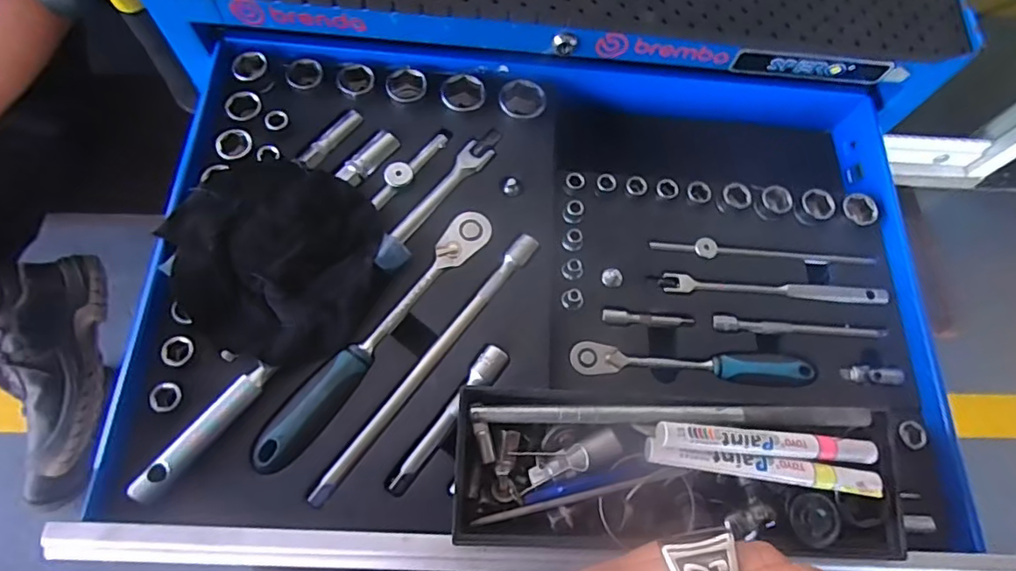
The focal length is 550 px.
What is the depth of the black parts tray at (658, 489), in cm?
34.1
